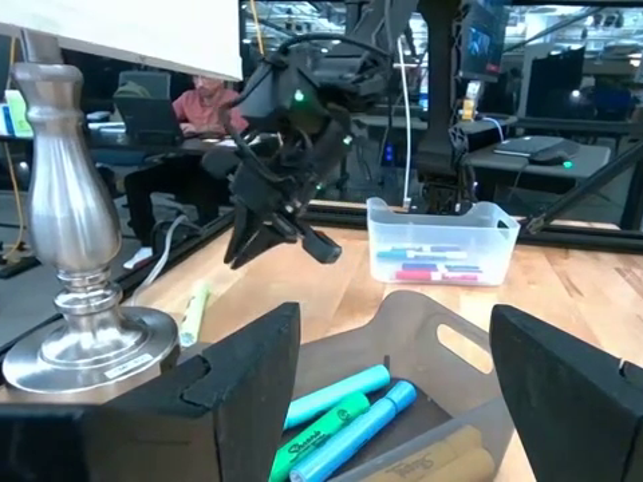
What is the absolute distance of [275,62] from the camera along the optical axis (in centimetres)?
42.0

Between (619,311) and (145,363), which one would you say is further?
(619,311)

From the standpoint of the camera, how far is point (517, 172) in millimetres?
990

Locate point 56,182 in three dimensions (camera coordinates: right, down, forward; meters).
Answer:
(-0.175, -0.039, 0.301)

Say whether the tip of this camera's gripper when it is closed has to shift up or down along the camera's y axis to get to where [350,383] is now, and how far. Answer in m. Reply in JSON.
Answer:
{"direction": "down", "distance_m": 0.093}

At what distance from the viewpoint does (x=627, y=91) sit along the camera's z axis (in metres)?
2.397

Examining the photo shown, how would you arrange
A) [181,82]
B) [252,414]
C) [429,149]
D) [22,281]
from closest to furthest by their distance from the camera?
[252,414] → [429,149] → [22,281] → [181,82]

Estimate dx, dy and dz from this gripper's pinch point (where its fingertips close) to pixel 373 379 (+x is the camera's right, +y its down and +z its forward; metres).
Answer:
(0.023, 0.092, 0.240)

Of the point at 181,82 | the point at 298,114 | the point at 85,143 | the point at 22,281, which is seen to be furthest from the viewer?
the point at 181,82

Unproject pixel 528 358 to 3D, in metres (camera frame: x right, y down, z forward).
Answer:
(0.041, 0.023, 0.083)

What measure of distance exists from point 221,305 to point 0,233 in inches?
119.25

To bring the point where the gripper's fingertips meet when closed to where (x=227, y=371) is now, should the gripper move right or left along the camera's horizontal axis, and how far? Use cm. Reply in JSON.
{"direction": "left", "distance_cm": 3.3}

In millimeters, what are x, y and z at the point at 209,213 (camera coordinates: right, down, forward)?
(-607, -150, 2432)

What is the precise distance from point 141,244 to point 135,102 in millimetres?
837

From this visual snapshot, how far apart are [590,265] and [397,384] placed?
1.410ft

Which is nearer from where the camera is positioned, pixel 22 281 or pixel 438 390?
pixel 438 390

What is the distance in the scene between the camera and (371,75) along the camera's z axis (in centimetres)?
43.4

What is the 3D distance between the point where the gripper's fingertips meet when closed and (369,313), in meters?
0.382

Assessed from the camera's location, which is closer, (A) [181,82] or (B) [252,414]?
(B) [252,414]

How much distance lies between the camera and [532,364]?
8.2cm

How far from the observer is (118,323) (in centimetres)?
36.2

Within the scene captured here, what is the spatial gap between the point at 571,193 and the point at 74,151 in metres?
0.663

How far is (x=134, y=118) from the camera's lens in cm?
212.1

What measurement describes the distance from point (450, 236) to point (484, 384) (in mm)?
249

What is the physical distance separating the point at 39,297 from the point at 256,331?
259.8 cm

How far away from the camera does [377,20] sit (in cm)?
43.8

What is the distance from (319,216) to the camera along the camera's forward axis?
77.9cm
